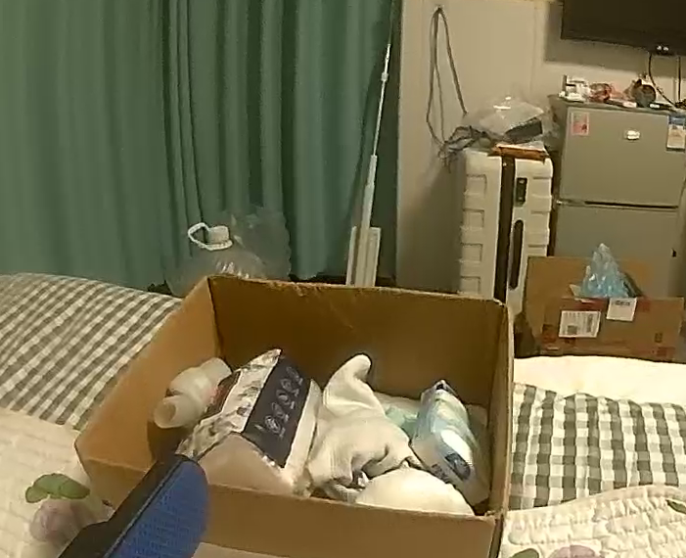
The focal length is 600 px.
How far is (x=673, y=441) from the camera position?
38.3cm

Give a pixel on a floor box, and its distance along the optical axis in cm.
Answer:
(600,309), 144.2 cm

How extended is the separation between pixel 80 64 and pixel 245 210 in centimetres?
89.6

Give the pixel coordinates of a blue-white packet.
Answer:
(449,432)

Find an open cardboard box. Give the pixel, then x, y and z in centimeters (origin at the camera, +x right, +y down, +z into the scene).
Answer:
(306,524), at (-2.0, 11.1, 26.2)

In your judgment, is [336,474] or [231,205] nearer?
[336,474]

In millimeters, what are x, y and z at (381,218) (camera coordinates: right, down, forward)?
(140, -223, 2240)

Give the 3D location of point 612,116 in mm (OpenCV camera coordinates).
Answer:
(773, -486, 1600)

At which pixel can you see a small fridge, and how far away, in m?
(620, 188), 1.662 m

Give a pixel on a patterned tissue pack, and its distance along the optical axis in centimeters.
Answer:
(258,413), 31.7 centimeters

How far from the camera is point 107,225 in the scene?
1.907m

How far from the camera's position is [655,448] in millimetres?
378

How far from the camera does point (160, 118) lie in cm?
220.5

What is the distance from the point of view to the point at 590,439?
40.5 cm

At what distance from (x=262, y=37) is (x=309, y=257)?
862mm

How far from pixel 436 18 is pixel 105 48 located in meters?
1.133

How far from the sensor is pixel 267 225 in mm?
2241

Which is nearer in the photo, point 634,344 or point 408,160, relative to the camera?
point 634,344

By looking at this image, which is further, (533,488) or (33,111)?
(33,111)

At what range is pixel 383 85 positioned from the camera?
82.28 inches

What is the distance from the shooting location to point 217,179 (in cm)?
231.9

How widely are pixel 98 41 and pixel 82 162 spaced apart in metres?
0.391
